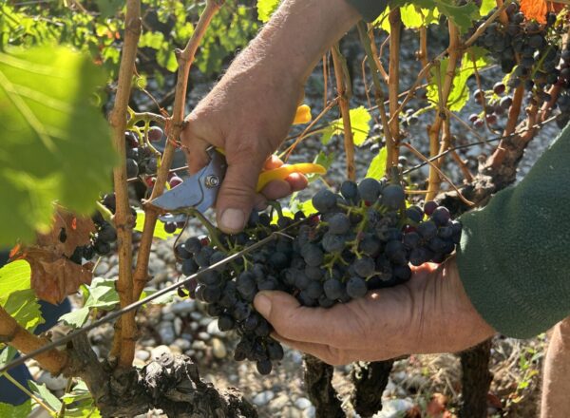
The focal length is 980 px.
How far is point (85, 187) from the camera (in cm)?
52.5
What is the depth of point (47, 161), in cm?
52.1
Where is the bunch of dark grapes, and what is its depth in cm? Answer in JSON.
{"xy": [314, 258], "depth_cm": 76.3}
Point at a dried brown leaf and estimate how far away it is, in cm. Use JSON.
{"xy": [57, 256], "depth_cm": 85.4}
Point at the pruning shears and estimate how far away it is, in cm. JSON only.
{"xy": [212, 182], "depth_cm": 84.4}
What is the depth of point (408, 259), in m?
0.799
